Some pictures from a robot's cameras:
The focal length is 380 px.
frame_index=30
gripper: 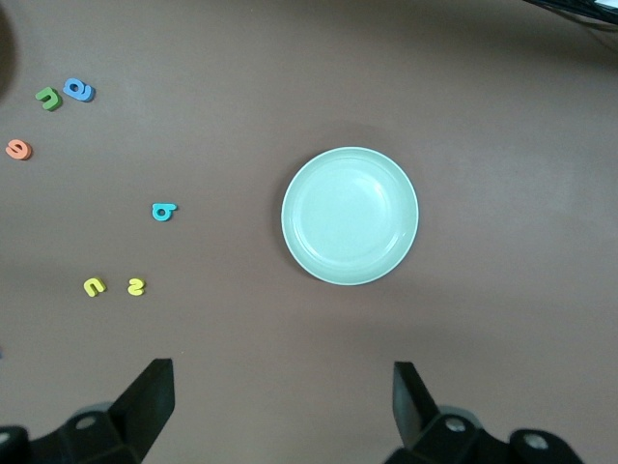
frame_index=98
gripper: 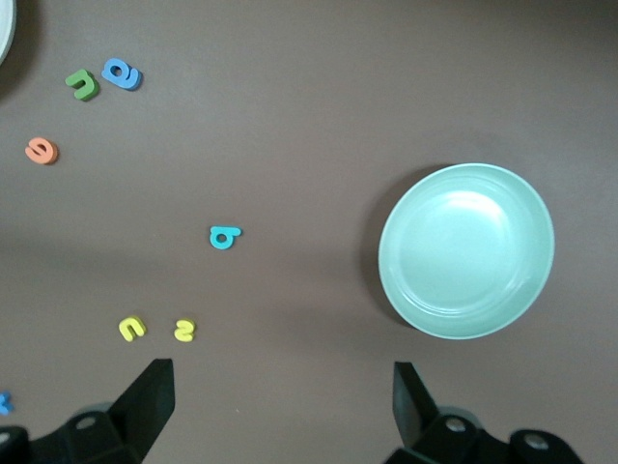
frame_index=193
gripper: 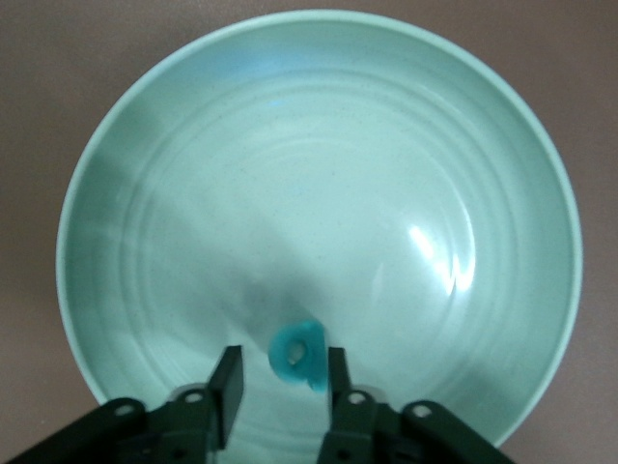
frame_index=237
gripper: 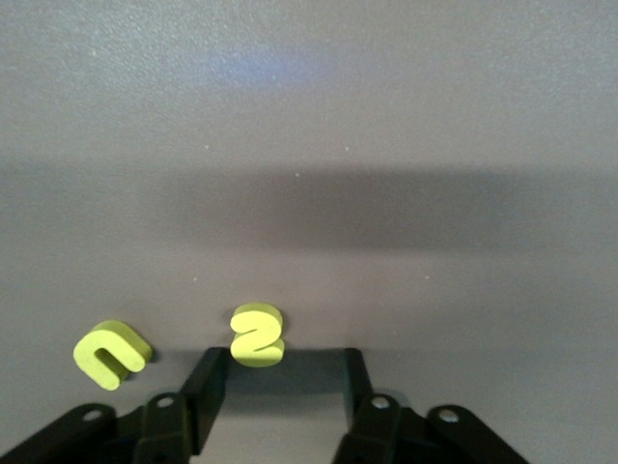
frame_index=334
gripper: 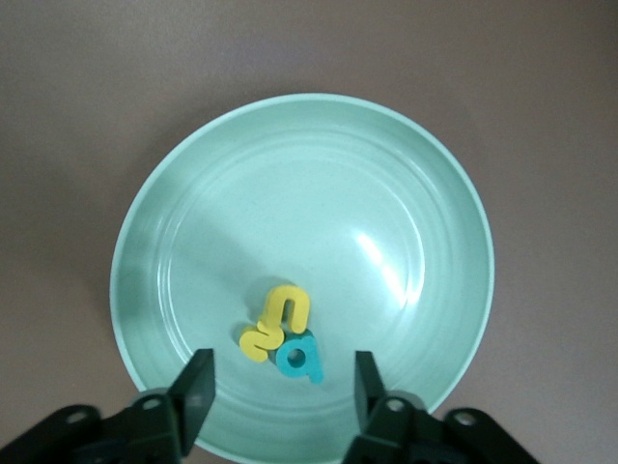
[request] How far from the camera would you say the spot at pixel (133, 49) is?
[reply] 0.179 m.
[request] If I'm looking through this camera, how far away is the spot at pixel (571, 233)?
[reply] 0.242 m.
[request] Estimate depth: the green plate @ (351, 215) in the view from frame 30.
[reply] 0.553 m.
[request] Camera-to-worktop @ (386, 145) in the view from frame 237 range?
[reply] 0.131 m.
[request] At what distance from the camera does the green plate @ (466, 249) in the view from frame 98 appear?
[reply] 0.427 m.
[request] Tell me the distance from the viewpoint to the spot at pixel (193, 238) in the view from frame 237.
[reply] 0.140 m.
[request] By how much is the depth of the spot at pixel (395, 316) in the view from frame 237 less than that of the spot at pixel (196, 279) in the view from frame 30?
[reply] 0.404 m.
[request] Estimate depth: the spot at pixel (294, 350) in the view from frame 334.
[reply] 0.214 m.
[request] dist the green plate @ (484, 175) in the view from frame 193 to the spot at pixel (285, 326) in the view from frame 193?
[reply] 0.103 m.
